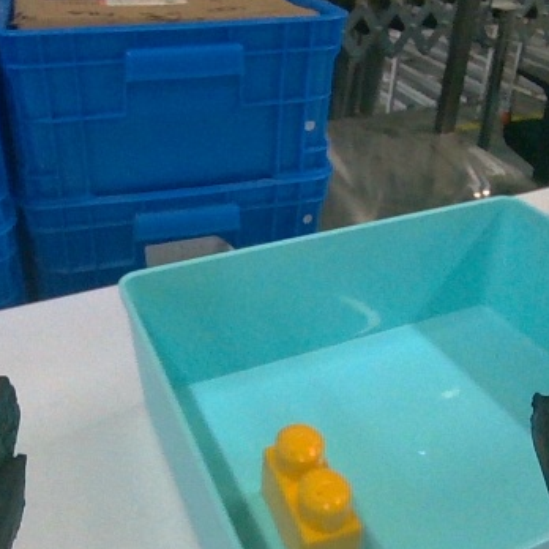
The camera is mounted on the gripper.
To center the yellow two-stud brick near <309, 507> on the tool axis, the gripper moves 3.0 centimetres to the right and 19.2 centimetres down.
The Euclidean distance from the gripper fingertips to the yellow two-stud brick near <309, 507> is 22.8 centimetres.
